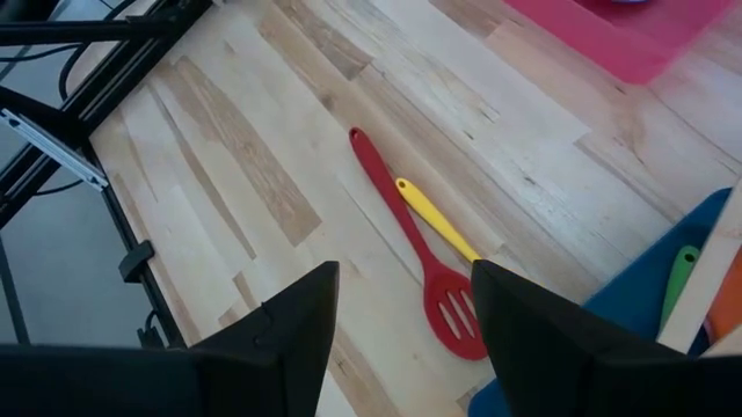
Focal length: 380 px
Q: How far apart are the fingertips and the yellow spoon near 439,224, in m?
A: It's 0.271 meters.
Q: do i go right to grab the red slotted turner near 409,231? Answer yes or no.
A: Yes.
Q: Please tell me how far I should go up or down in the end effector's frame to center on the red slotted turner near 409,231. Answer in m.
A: Shift 0.098 meters down.
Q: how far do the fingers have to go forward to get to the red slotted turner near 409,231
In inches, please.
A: Looks like 9.9 inches.
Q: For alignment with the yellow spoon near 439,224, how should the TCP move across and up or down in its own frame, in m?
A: Go 0.057 meters right and 0.089 meters down.
